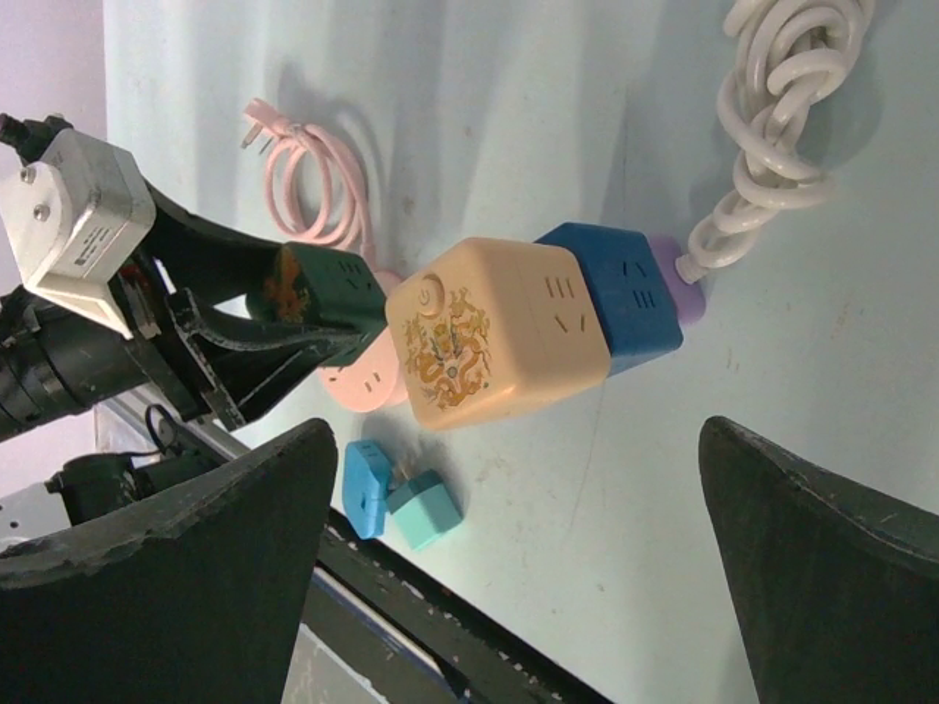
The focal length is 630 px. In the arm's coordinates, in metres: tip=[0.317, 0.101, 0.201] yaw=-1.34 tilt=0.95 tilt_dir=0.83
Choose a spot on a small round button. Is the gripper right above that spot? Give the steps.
Small round button: pixel (432, 286)
Going straight down, the gripper lands at: (773, 340)
Offset right in the image ≈ -0.069 m
Offset up in the image ≈ 0.031 m
Image right, in the arm's axes = (cos(yaw), sin(yaw)) = (cos(-1.34), sin(-1.34)) = (0.229, -0.973)
Image up, in the arm's axes = (-sin(yaw), cos(yaw)) = (0.973, 0.229)
Move = offset right * image right + offset up * image up = -0.069 * (0.229, -0.973) + 0.031 * (0.973, 0.229) = (0.014, 0.074) m
Target = tip + move = (0.317, 0.101) + (0.014, 0.074) = (0.331, 0.175) m
Distance to move = sqrt(0.014^2 + 0.074^2) = 0.075 m
Lined up (within 0.02 m)? 0.075 >= 0.02, so no
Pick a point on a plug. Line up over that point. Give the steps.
Plug: pixel (634, 307)
Going straight down, the gripper lands at: (773, 340)
Offset right in the image ≈ -0.037 m
Offset up in the image ≈ 0.019 m
Image right, in the arm's axes = (cos(yaw), sin(yaw)) = (cos(-1.34), sin(-1.34)) = (0.229, -0.973)
Image up, in the arm's axes = (-sin(yaw), cos(yaw)) = (0.973, 0.229)
Move = offset right * image right + offset up * image up = -0.037 * (0.229, -0.973) + 0.019 * (0.973, 0.229) = (0.010, 0.040) m
Target = tip + move = (0.317, 0.101) + (0.010, 0.040) = (0.327, 0.141) m
Distance to move = sqrt(0.010^2 + 0.040^2) = 0.041 m
Already lined up (within 0.02 m)? 0.041 >= 0.02, so no
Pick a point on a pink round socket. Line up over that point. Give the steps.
Pink round socket: pixel (363, 385)
Going straight down, the gripper lands at: (773, 340)
Offset right in the image ≈ -0.269 m
Offset up in the image ≈ -0.048 m
Image right, in the arm's axes = (cos(yaw), sin(yaw)) = (cos(-1.34), sin(-1.34)) = (0.229, -0.973)
Image up, in the arm's axes = (-sin(yaw), cos(yaw)) = (0.973, 0.229)
Move = offset right * image right + offset up * image up = -0.269 * (0.229, -0.973) + (-0.048) * (0.973, 0.229) = (-0.108, 0.251) m
Target = tip + move = (0.317, 0.101) + (-0.108, 0.251) = (0.209, 0.352) m
Distance to move = sqrt((-0.108)^2 + 0.251^2) = 0.273 m
Already lined up (within 0.02 m)? 0.273 >= 0.02, so no
